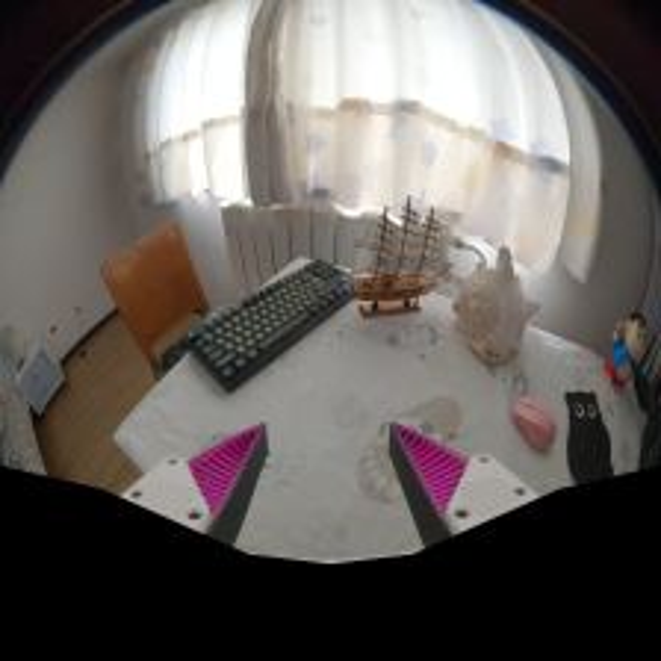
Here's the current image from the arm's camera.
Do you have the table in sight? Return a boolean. true
